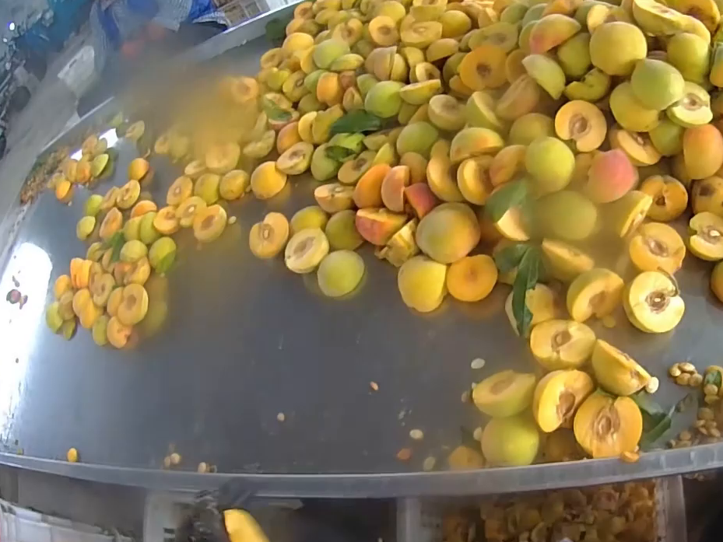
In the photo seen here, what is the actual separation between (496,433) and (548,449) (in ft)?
0.171

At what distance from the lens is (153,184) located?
1.029m

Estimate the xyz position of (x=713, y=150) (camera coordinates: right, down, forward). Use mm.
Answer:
(360, -147, 402)

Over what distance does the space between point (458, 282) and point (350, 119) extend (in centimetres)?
33.4

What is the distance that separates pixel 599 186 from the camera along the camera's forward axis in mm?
429

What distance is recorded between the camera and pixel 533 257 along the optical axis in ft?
1.507

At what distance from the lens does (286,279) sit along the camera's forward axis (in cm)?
67.1

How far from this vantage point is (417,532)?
1.855 ft

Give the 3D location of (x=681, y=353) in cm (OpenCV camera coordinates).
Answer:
(31.2, 7.6, 39.2)

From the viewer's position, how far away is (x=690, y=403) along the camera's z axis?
0.360 metres

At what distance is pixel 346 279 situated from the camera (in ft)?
1.939

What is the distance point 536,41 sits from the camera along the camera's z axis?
0.484 m

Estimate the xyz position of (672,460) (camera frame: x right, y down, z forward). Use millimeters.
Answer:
(245, 152, 304)

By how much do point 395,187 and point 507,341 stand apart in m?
0.222

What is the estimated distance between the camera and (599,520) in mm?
506

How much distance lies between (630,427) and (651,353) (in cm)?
9.7
